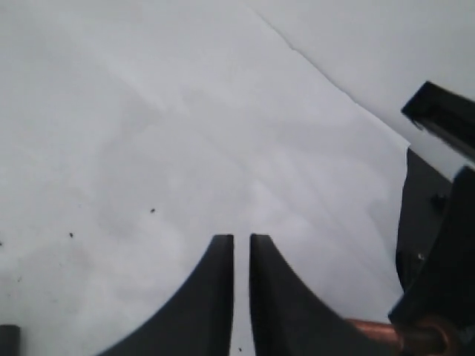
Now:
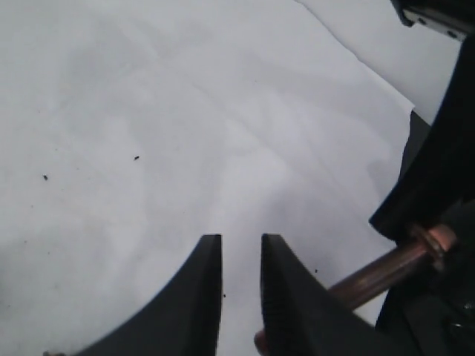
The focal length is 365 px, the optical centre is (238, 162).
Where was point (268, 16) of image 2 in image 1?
[267, 67]
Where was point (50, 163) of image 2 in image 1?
[74, 220]
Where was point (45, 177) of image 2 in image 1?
[71, 235]
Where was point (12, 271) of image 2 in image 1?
[41, 326]
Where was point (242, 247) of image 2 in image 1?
hidden
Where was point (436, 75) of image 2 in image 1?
hidden
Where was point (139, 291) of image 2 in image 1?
hidden
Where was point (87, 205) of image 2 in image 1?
[107, 258]
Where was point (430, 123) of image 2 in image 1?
[426, 160]
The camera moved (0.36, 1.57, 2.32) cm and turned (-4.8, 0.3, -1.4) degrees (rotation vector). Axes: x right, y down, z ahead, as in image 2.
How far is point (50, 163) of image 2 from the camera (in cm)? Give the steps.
Same point in image 1: (74, 220)
Lens distortion: small
Corrected for the turn = (74, 220) rotated by (4.8, -0.3, 1.4) degrees = (72, 185)
Parallax in x = 72 - 50 = 22 px
Pixels from centre = 72 - 238 = -166 px
Depth = (focal length * move right - pixels from centre * move ahead) / parallax = (365 * 0.36 - (-166) * 2.32) / 22 = (131.4 - (-385.12)) / 22 = 516.52 / 22 = 23.5 cm
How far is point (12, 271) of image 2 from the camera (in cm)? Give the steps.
Same point in image 1: (41, 326)
Lens distortion: small
Corrected for the turn = (41, 326) rotated by (4.8, -0.3, 1.4) degrees = (42, 286)
Parallax in x = 42 - 12 = 30 px
Pixels from centre = 42 - 238 = -196 px
Depth = (focal length * move right - pixels from centre * move ahead) / parallax = (365 * 0.36 - (-196) * 2.32) / 30 = (131.4 - (-454.72)) / 30 = 586.12 / 30 = 19.5 cm
